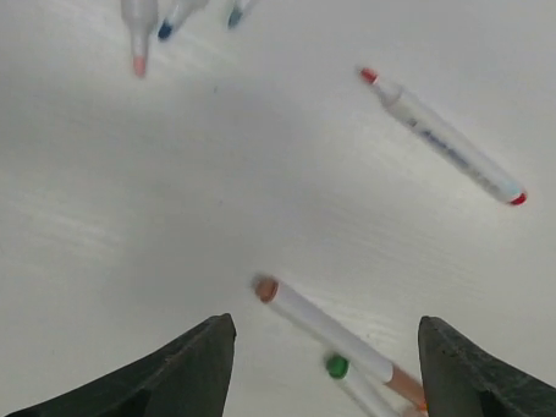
By how much, and which way, is the green-ended pen off to the side of the gripper?
=> Right: 5 mm
How far should the end effector advance along its axis to be level with the green-ended pen?
=> Roughly 43 mm
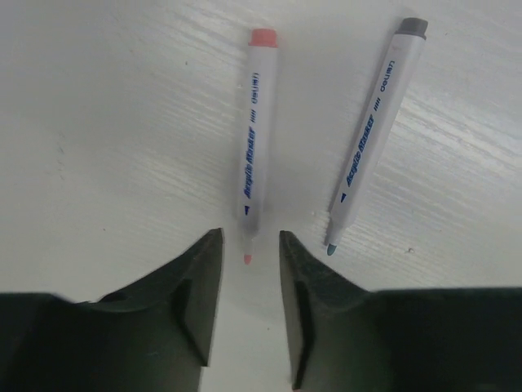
By how much, and which way, is the long white plastic pen barrel near [406, 45] off to the side of the gripper?
=> Right: 64 mm
How far should the end effector advance along its axis to be level with the red cap?
=> Roughly 54 mm
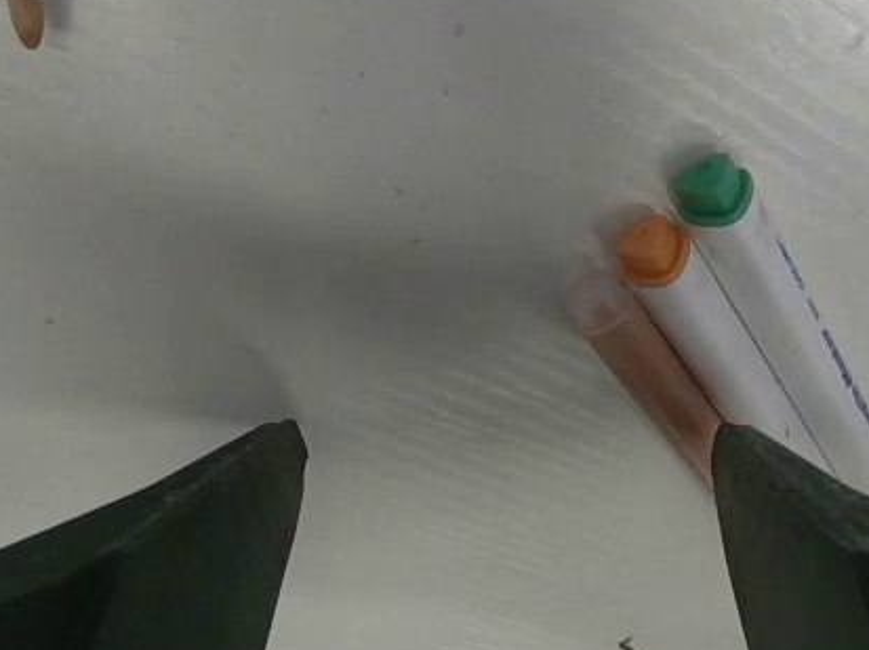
By how much, and which way, is the bright green cap near [712, 192] off to the side of the gripper?
=> Right: 34 mm
How far should the end effector advance along its axis to be level with the bright green cap near [712, 192]?
=> Roughly 22 mm
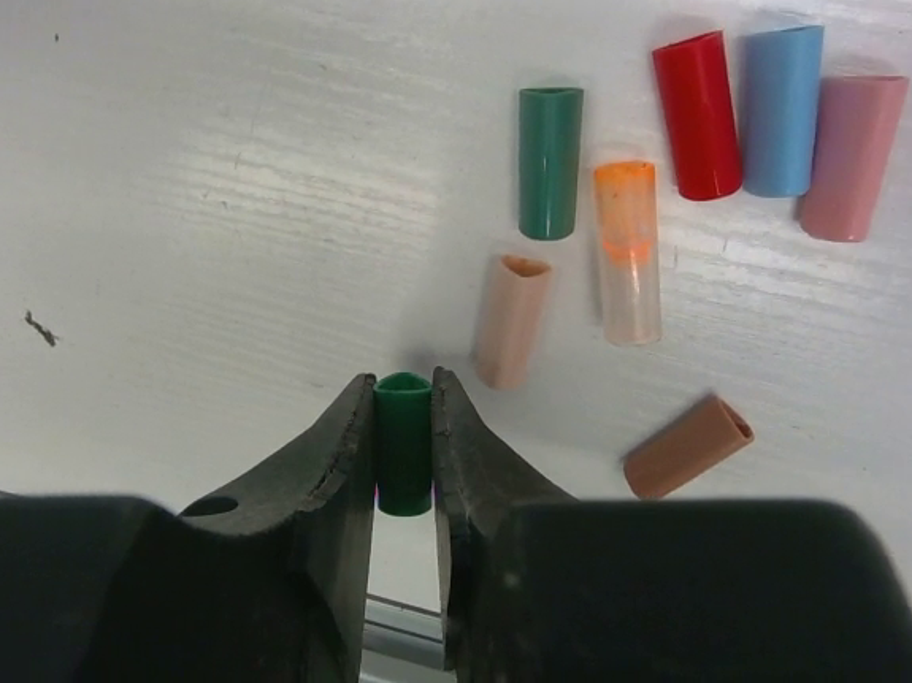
By how much, and which way, is the green cap near [549, 111] off to the side of the gripper?
=> Right: 29 mm
How far should the end effector advance along its axis to be level with the green cap near [549, 111]?
=> Roughly 27 mm
